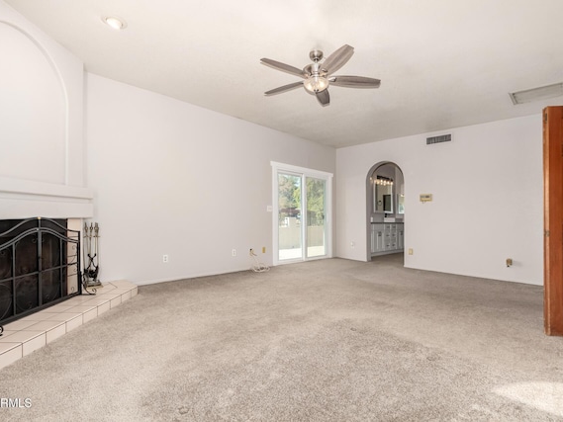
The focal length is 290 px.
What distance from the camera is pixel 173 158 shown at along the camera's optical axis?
14.3ft

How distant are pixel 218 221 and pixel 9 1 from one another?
3393mm

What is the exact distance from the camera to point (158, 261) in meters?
4.16

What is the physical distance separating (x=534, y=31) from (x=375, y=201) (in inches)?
221

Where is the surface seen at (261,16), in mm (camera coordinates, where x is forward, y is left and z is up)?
(2474, 174, 1687)

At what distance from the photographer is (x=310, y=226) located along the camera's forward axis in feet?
21.9

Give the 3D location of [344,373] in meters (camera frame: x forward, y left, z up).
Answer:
(1.84, -0.40, -1.04)

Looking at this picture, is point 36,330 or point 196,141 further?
point 196,141

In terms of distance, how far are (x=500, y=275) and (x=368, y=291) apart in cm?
278

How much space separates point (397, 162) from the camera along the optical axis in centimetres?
629

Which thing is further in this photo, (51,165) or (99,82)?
(99,82)

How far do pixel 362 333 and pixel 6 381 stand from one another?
246 cm

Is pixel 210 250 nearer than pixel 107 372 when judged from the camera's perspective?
No

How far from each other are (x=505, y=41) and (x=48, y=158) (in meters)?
4.66

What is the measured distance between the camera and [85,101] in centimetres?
353

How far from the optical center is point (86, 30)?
2.72 m

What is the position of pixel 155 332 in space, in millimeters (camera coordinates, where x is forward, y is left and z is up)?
(2441, 1081, -1044)

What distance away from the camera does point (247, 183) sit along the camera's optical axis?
17.6 ft

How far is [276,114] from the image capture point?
4905mm

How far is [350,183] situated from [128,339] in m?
5.87

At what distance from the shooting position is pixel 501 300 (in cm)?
360

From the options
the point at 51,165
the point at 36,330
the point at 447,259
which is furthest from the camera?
the point at 447,259

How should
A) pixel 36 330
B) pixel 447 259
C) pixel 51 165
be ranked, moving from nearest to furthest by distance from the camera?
pixel 36 330, pixel 51 165, pixel 447 259
